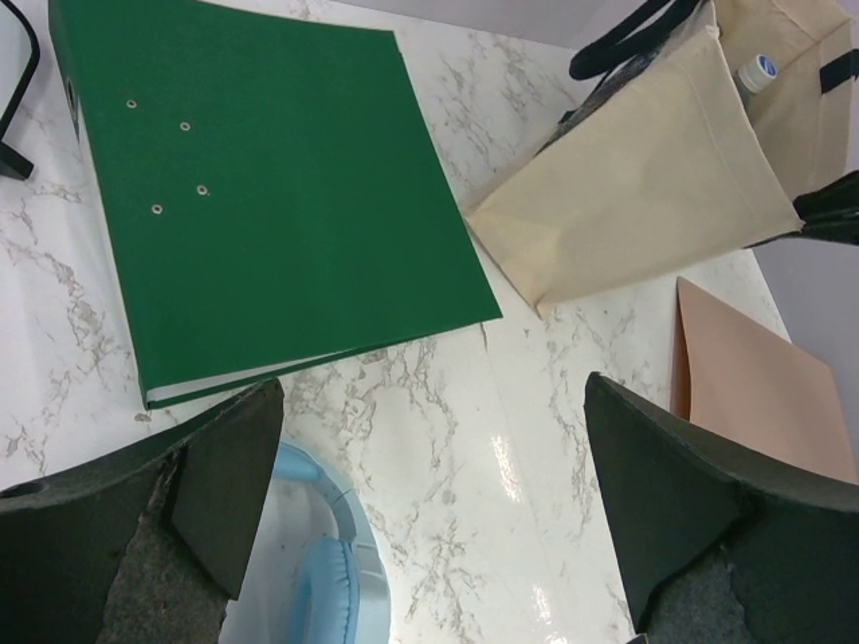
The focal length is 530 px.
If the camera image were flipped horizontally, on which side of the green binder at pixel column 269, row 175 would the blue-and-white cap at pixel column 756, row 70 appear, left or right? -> left
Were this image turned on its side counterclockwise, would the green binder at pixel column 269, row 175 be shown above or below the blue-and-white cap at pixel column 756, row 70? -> below
